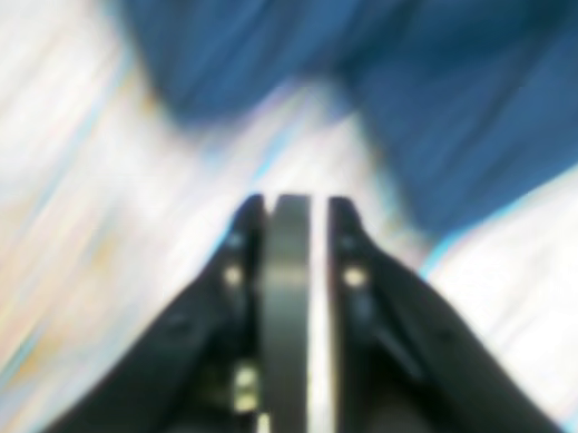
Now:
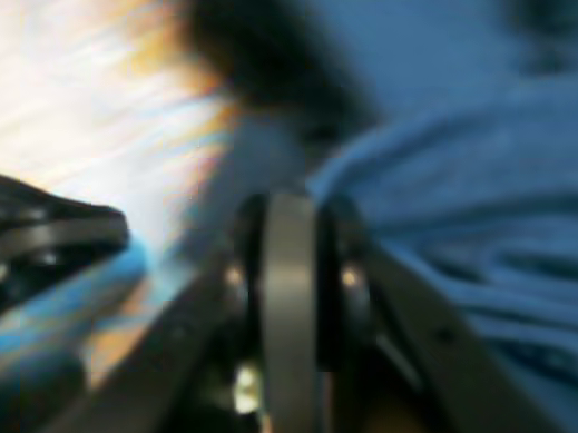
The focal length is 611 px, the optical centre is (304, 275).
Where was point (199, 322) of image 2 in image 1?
on the gripper
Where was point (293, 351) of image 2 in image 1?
moved
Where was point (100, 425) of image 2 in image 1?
on the gripper
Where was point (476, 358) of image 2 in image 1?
on the gripper
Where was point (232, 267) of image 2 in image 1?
on the gripper
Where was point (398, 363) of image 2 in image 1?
on the gripper
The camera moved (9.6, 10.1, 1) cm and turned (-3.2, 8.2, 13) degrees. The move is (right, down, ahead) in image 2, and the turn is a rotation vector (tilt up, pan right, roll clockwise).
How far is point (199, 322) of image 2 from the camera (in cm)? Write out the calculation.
Match in image 1: it moves with the camera, so can't triangulate
Depth: about 8.6 cm
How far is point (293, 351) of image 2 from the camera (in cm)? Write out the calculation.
Match in image 1: it moved, so can't triangulate
Depth: about 9.6 cm
